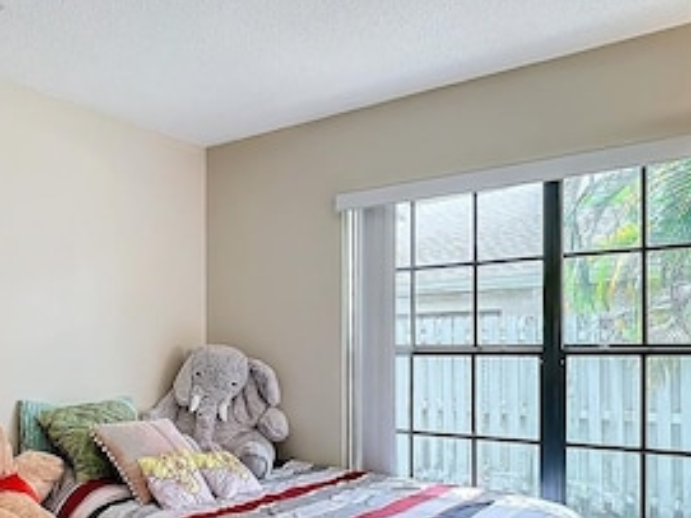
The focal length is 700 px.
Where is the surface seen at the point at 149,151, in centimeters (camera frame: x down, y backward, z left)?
(-54, -359, 103)

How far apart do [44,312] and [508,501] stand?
2071mm

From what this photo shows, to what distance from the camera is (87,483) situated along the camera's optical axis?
2547 millimetres

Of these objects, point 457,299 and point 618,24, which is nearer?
point 618,24

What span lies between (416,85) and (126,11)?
53.2 inches

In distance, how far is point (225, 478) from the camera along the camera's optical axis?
2.71 m

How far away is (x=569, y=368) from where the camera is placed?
10.1 feet

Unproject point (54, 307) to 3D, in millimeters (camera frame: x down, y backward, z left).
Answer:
(216, -2972, 1308)

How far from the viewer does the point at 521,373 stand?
3.16 m

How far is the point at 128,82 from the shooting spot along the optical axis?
2997 millimetres

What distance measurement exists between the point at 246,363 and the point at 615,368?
161cm

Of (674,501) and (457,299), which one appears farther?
(457,299)

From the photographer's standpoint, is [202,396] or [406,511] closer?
[406,511]

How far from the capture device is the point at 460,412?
10.8 ft

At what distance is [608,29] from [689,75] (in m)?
0.33

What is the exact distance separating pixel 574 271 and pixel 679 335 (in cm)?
45

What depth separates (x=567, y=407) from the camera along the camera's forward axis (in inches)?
120

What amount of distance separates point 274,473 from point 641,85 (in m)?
2.15

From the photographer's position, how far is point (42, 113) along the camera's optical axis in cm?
302

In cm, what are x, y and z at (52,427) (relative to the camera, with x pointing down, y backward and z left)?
(71, -274, 124)

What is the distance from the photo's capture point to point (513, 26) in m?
2.78
